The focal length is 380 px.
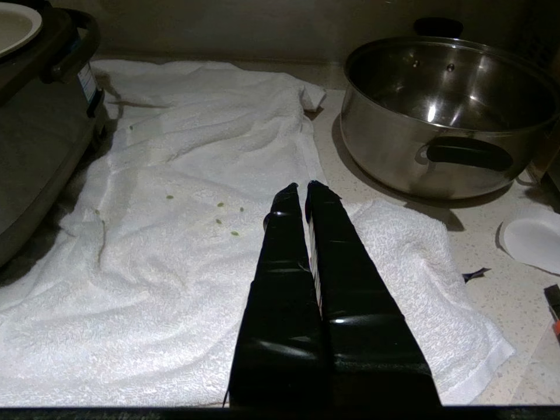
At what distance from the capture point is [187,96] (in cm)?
58.6

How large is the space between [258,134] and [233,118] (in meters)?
0.049

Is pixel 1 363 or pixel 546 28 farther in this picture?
pixel 546 28

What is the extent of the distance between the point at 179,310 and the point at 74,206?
187mm

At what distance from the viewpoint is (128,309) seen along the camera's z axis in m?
0.337

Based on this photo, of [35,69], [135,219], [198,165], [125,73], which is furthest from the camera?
[125,73]

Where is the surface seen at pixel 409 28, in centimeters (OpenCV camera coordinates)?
(20.9, -29.3, 60.2)

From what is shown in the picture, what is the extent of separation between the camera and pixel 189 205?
433 millimetres

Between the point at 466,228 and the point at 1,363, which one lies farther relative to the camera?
the point at 466,228

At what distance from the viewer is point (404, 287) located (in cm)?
29.4

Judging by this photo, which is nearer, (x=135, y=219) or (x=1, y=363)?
(x=1, y=363)

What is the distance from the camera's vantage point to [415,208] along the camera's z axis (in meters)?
0.447

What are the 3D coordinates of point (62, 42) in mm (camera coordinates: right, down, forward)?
(-226, -173, 384)

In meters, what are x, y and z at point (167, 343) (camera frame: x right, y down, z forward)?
(-0.095, 0.113, 0.315)

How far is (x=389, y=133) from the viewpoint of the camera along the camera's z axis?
40.4cm

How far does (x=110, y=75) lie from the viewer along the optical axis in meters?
0.631

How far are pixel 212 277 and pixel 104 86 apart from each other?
1.411 ft

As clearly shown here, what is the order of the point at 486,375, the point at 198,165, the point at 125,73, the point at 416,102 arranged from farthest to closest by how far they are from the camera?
the point at 125,73 → the point at 416,102 → the point at 198,165 → the point at 486,375

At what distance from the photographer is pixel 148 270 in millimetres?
366

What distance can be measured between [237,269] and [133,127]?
0.293 metres

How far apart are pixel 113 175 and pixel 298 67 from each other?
373mm

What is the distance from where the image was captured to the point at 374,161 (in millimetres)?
441

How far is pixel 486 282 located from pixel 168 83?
21.26 inches
